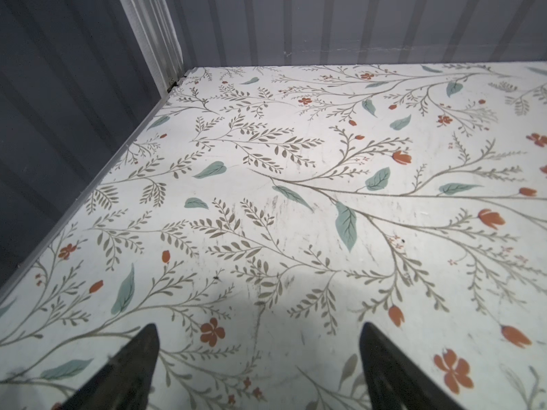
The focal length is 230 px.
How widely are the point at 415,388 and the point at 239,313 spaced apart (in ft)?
0.322

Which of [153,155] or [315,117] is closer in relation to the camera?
[153,155]

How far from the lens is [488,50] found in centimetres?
32.9

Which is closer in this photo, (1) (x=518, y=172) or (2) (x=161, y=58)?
(1) (x=518, y=172)

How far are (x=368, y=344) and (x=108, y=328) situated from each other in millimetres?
150

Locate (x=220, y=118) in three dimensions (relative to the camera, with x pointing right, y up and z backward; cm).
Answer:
(-6.4, 9.6, -27.1)

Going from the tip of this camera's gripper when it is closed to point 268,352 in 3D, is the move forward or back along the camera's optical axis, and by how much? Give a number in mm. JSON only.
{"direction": "forward", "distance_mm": 35}

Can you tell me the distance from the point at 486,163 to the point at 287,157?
16.4 cm

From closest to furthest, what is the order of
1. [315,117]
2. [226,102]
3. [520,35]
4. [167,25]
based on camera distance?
[315,117] → [226,102] → [520,35] → [167,25]

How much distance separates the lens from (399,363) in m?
0.074

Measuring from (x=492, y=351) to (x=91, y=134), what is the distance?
419mm

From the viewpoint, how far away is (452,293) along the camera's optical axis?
0.470 ft

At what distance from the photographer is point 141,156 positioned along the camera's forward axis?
0.238 m

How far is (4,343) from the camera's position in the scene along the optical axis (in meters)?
0.136

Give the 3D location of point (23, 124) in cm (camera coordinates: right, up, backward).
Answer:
(-25.3, 7.6, -21.6)

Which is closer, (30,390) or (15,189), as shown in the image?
(30,390)

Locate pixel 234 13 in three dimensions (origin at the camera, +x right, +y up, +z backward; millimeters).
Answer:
(-60, 271, -345)

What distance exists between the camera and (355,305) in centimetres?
14.2

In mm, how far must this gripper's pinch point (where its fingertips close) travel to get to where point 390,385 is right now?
47

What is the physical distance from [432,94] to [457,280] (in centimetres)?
21.0

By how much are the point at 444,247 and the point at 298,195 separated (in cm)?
10.5

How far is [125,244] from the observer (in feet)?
0.575

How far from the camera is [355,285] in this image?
149 millimetres

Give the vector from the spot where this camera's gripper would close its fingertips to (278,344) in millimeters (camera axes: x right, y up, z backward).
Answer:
(9, -23, -37)

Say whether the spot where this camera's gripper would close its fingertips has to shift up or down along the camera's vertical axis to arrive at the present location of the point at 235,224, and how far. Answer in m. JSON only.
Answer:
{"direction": "up", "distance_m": 0.037}

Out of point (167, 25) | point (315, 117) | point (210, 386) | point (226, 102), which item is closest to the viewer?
point (210, 386)

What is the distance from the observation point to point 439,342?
0.423 ft
